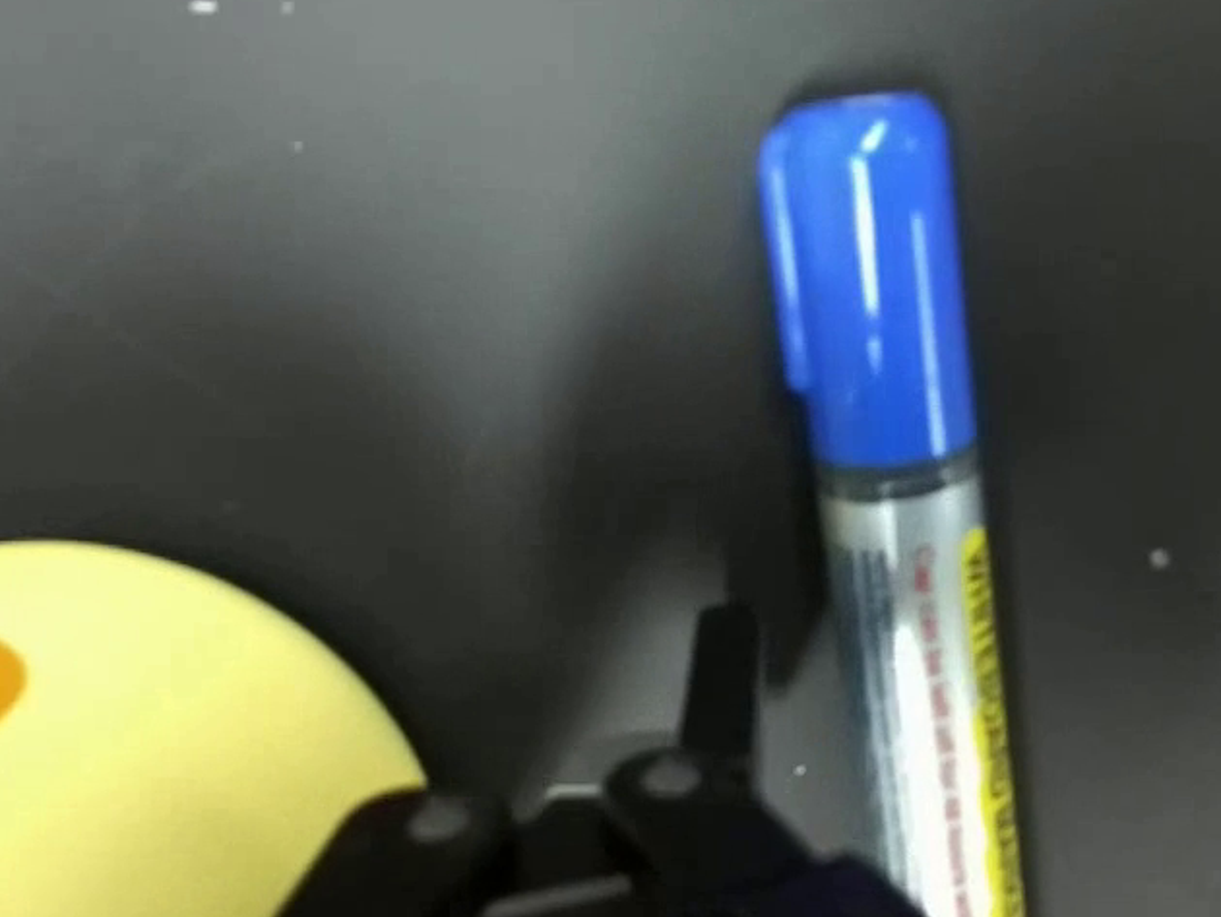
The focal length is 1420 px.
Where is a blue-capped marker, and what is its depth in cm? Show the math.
Location: (919, 555)
Endpoints: (825, 554), (989, 537)
Size in the image = √((989 − 825)² + (554 − 537)²) = 165 px
Physical size ≈ 1.8 cm
Distance = focal length × physical size ÷ size in the image = 1420 × 1.8 ÷ 165 = 15.5 cm
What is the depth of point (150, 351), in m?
0.16
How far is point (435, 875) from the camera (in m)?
0.11
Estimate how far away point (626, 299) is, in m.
0.16
